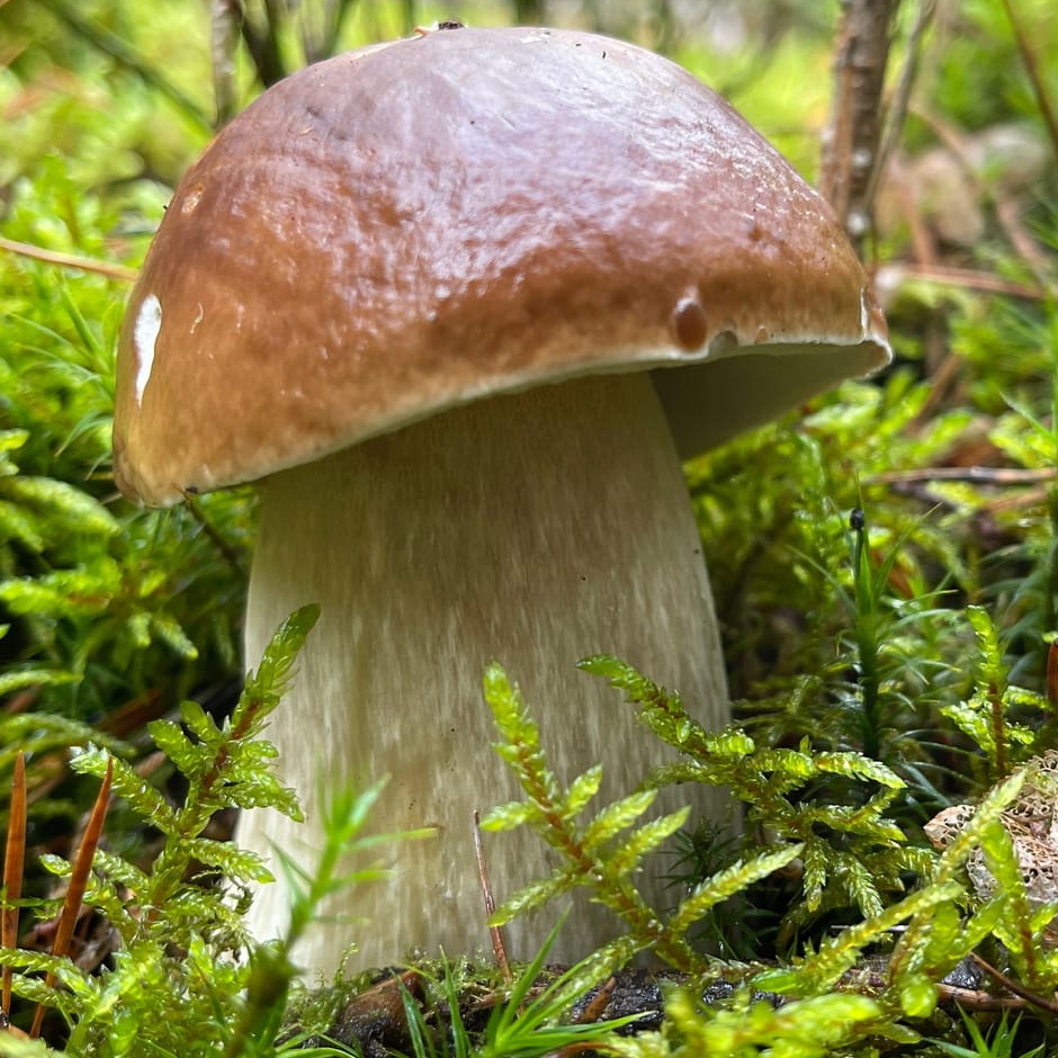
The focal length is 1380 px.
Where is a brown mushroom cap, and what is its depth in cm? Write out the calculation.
Position in the image: (478, 257)
Opposite edges: (128, 308), (835, 217)
Span in the image = √((835 − 128)² + (308 − 217)²) = 713 px
Real span ≈ 8.0 cm
Distance = focal length × real span / span in the image = 1380 × 8.0 / 713 = 15.5 cm
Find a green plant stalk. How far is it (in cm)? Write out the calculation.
Position in the image: (866, 642)
Opposite edges: (857, 509), (873, 758)
Span in the image = √((873 − 857)² + (758 − 509)²) = 250 px
Real span ≈ 3.3 cm
Distance = focal length × real span / span in the image = 1380 × 3.3 / 250 = 18.2 cm
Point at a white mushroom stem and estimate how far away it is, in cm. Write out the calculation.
Position in the image: (450, 607)
Opposite edges: (330, 975), (589, 377)
Span in the image = √((589 − 330)² + (975 − 377)²) = 652 px
Real span ≈ 8.4 cm
Distance = focal length × real span / span in the image = 1380 × 8.4 / 652 = 17.8 cm
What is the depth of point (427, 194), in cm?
15.1
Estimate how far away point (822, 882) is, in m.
0.162
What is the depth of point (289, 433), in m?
0.147
